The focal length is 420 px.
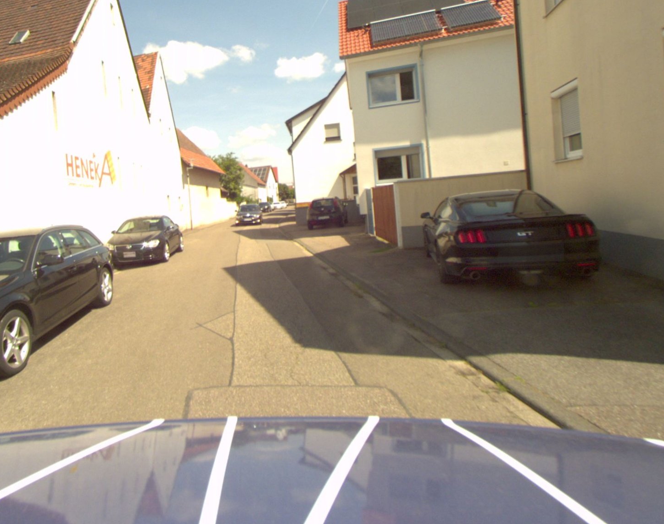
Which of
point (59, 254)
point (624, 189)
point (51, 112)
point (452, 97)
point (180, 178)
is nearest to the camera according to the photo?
point (59, 254)

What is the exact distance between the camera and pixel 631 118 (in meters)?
6.71

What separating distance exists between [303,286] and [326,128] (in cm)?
2158

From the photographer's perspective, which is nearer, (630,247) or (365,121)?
(630,247)

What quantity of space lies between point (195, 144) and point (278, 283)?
33.8m

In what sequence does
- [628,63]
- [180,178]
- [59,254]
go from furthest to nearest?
[180,178] > [628,63] > [59,254]

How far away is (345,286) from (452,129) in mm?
9393

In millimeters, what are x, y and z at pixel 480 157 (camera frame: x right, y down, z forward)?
(4786, -3632, 15409)

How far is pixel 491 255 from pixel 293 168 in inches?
918

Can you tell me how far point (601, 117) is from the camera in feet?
24.5

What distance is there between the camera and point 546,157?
9.74 metres

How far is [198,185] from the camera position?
1217 inches

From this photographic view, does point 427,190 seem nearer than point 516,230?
No

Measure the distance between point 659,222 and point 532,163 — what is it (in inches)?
175

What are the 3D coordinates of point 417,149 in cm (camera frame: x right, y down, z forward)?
(288, -408, 1578)

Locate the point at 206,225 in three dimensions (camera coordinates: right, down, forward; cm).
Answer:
(-1031, -289, 3255)

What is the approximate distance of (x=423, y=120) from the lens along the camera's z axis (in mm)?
15311

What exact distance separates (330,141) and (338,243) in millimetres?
15153

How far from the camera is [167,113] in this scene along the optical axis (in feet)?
75.7

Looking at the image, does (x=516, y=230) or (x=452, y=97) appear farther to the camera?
(x=452, y=97)

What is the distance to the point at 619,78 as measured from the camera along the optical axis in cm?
679

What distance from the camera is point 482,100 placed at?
49.5 ft

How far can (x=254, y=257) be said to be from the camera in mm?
12021
